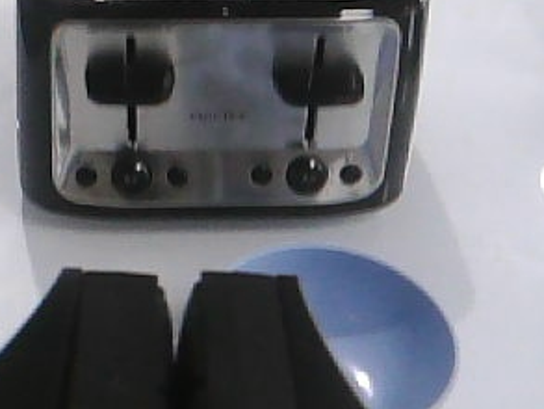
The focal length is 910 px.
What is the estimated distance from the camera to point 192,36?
52.7cm

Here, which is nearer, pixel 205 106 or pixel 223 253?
pixel 205 106

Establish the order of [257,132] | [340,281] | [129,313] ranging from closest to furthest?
[129,313]
[340,281]
[257,132]

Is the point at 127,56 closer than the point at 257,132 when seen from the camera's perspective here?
Yes

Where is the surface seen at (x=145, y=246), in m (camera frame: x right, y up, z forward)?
(-0.084, -0.028, 0.604)

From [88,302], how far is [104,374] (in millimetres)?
15

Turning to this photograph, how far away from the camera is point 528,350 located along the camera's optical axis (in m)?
0.568

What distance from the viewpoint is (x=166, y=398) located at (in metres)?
0.092

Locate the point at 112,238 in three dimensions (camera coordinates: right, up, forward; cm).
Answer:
(-10.7, -2.3, 60.8)

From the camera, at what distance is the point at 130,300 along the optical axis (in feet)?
0.354

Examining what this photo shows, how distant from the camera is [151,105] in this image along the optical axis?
1.747 feet

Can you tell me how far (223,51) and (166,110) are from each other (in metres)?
0.056

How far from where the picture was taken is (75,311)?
10.4 centimetres

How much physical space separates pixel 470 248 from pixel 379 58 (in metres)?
0.156

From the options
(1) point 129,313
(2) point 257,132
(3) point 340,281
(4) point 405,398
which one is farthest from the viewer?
(2) point 257,132

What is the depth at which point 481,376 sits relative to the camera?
55.0 cm

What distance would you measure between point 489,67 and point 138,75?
400mm

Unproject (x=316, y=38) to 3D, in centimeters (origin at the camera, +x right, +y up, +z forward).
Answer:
(2.6, 9.8, 53.8)

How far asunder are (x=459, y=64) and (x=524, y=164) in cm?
14.7

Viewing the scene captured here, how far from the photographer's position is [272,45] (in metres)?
0.539

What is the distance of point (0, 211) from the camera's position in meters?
0.621

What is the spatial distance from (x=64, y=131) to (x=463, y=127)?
33.8cm

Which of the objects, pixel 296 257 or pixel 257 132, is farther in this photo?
pixel 257 132
